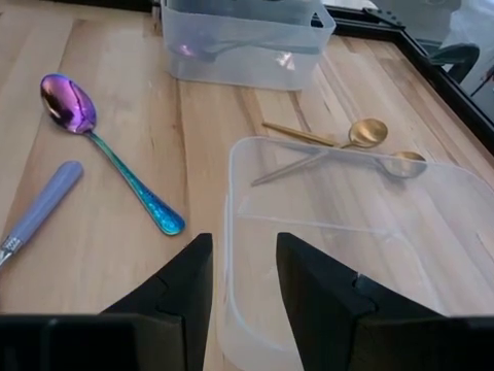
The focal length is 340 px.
What would it take, sideways and vertically, for the arm to point at the iridescent purple spoon at 66,99? No need to be exact.
15cm to the left and 2cm up to line up with the iridescent purple spoon at 66,99.

Is the teal handle at 169,221 located on the left relative to the gripper in this image?
Yes

Which way must you shift to be aligned with the lavender handle at 68,174: left or right?
Left for the lavender handle at 68,174.

What forward distance along the gripper's axis separates the fingertips from the teal handle at 169,221? No need to be exact.
That'd be 14cm.

